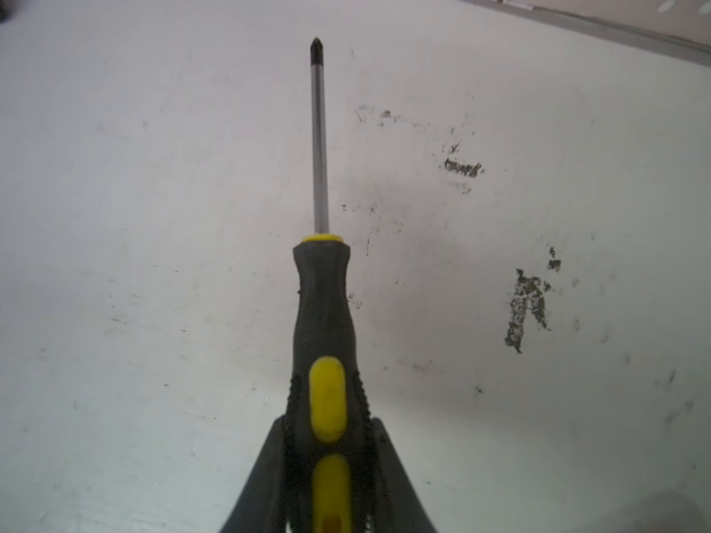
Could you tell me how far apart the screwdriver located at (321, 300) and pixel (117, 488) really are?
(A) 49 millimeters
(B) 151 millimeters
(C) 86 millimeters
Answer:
(B) 151 millimeters
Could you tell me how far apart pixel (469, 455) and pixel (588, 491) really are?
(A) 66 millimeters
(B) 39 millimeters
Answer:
(A) 66 millimeters
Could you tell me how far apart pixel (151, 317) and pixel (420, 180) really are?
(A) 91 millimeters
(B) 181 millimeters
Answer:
(B) 181 millimeters
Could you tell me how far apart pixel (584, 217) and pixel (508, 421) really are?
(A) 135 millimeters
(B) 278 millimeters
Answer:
(A) 135 millimeters
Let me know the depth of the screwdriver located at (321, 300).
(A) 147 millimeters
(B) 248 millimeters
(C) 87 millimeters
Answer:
(C) 87 millimeters
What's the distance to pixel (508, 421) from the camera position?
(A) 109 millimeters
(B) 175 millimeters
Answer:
(B) 175 millimeters
